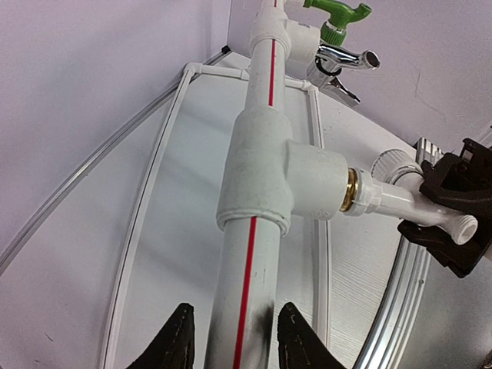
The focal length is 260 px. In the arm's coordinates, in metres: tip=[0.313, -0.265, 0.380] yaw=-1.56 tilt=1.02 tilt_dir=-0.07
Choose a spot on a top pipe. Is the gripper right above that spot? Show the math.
Top pipe: at (244, 307)
Spot straight below the gripper: (240, 312)
Offset right in the picture ≈ 0.001 m
Offset up in the picture ≈ 0.001 m
Picture right, in the arm's axes = (cos(yaw), sin(yaw)) = (cos(-1.56), sin(-1.56)) = (0.011, -1.000)
Picture up, in the arm's axes = (-sin(yaw), cos(yaw)) = (1.000, 0.011)
Move = offset right * picture right + offset up * picture up = 0.001 * (0.011, -1.000) + 0.001 * (1.000, 0.011) = (0.001, -0.001) m
Target = tip + move = (0.313, -0.265) + (0.001, -0.001) = (0.314, -0.266) m
Distance to move = sqrt(0.001^2 + (-0.001)^2) = 0.001 m
Lined up (within 0.02 m)? 0.001 < 0.02, so yes
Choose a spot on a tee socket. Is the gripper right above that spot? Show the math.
Tee socket: at (307, 181)
Spot straight below the gripper: (240, 312)
Offset right in the picture ≈ 0.030 m
Offset up in the picture ≈ 0.057 m
Picture right, in the arm's axes = (cos(yaw), sin(yaw)) = (cos(-1.56), sin(-1.56)) = (0.011, -1.000)
Picture up, in the arm's axes = (-sin(yaw), cos(yaw)) = (1.000, 0.011)
Move = offset right * picture right + offset up * picture up = 0.030 * (0.011, -1.000) + 0.057 * (1.000, 0.011) = (0.057, -0.029) m
Target = tip + move = (0.313, -0.265) + (0.057, -0.029) = (0.370, -0.294) m
Distance to move = sqrt(0.057^2 + (-0.029)^2) = 0.064 m
Lined up (within 0.02 m)? 0.064 >= 0.02, so no
